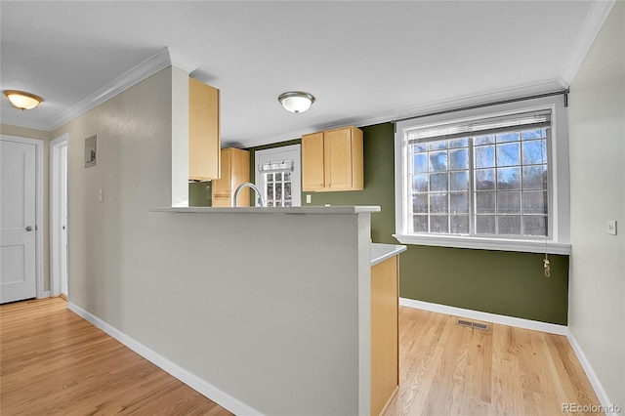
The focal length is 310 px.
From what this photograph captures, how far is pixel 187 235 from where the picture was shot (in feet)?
6.68

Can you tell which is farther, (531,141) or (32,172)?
(32,172)

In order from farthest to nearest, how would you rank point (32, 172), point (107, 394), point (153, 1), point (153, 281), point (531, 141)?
point (32, 172) → point (531, 141) → point (153, 281) → point (107, 394) → point (153, 1)

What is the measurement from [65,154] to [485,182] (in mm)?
5250

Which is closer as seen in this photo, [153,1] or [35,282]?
[153,1]

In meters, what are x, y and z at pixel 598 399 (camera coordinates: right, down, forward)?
(1.73, 1.16, 1.85)

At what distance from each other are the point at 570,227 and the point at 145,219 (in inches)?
141

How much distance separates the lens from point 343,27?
1915mm

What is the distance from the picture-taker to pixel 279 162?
496cm

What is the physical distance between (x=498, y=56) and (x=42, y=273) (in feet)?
18.4

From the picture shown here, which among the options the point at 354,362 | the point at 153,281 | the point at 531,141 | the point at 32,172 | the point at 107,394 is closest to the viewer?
the point at 354,362

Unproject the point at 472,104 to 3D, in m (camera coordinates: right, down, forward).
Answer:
(1.66, -1.07, 3.19)

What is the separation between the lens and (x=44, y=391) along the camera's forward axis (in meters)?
2.00

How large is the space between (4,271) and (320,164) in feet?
13.5

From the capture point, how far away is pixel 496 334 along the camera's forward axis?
281 cm

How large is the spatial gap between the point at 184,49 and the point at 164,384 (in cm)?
229

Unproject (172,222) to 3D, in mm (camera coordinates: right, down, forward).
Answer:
(-983, 99, 2150)

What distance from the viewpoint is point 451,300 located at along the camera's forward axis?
338 centimetres

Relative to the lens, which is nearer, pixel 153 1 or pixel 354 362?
pixel 354 362

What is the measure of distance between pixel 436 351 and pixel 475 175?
6.11ft

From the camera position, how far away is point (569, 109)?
268 cm

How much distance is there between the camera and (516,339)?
107 inches

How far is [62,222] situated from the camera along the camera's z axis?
13.8 ft
